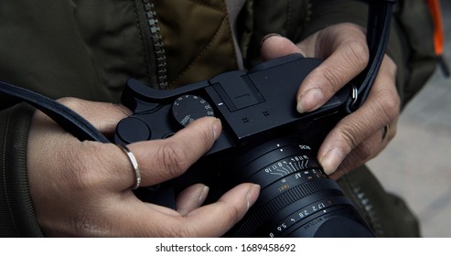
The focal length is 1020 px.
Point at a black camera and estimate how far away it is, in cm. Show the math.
Position in the image: (252, 147)
Opposite edges: (130, 80), (371, 233)
Span in the image = √((371 − 130)² + (233 − 80)²) = 285 px
Physical span ≈ 13.9 cm
Distance = focal length × physical span / span in the image = 1020 × 13.9 / 285 = 49.7 cm
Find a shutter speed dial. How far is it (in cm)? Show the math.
Position in the image: (190, 109)
Opposite edges: (172, 111), (211, 107)
Span in the image = √((211 − 172)² + (111 − 107)²) = 39 px
Physical span ≈ 1.9 cm
Distance = focal length × physical span / span in the image = 1020 × 1.9 / 39 = 49.7 cm
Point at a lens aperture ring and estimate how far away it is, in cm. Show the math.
Position in the image: (284, 202)
Opposite edges: (233, 234), (334, 181)
Span in the image = √((334 − 233)² + (234 − 181)²) = 114 px
Physical span ≈ 5.4 cm
Distance = focal length × physical span / span in the image = 1020 × 5.4 / 114 = 48.3 cm
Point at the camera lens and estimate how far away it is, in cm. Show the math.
Position in the image: (293, 196)
Opposite edges: (234, 161), (371, 236)
Span in the image = √((371 − 234)² + (236 − 161)²) = 156 px
Physical span ≈ 7.5 cm
Distance = focal length × physical span / span in the image = 1020 × 7.5 / 156 = 49.0 cm
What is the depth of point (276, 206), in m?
0.483
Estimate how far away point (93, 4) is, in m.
0.519
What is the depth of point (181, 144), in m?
0.468
